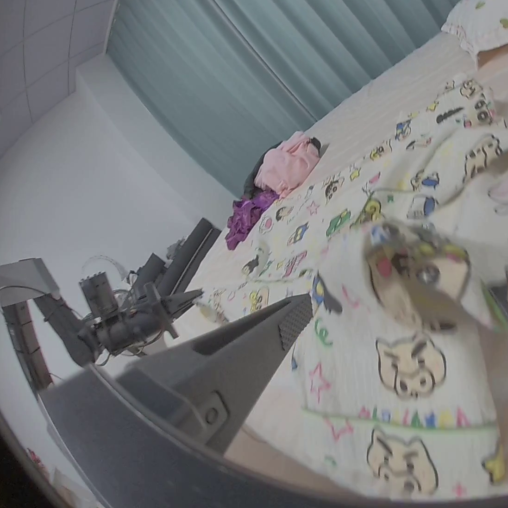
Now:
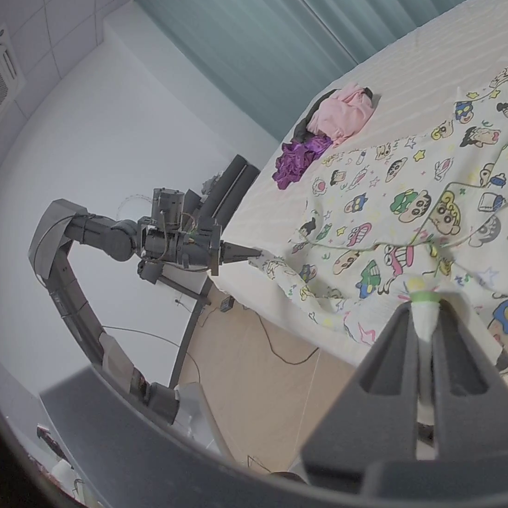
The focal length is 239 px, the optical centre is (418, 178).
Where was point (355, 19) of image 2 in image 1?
[313, 77]
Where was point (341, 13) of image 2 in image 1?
[300, 71]
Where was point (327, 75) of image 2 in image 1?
[289, 134]
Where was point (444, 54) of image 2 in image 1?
[390, 97]
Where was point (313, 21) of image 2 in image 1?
[274, 80]
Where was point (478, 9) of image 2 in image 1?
[425, 53]
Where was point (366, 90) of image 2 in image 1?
[313, 140]
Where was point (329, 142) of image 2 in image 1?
[275, 196]
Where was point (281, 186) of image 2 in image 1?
[231, 247]
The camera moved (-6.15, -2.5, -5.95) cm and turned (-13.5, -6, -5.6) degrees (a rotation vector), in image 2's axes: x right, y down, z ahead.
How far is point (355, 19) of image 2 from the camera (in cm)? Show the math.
In image 1: (313, 77)
Lens distortion: too large to triangulate
Estimated depth ≈ 148.0 cm
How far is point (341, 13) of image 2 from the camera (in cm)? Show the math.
In image 1: (300, 71)
Lens distortion: too large to triangulate
Estimated depth ≈ 145.4 cm
